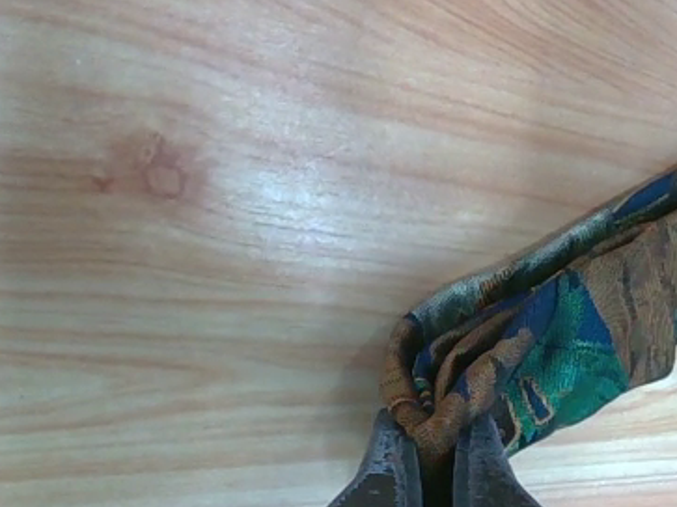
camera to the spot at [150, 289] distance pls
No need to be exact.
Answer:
137 millimetres
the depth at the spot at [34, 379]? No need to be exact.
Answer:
134 millimetres
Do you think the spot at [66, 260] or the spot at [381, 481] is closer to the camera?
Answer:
The spot at [381, 481]
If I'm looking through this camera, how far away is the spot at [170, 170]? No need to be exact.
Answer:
133 millimetres
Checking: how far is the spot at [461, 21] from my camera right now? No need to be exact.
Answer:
143 millimetres
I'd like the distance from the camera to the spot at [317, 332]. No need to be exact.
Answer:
149 millimetres
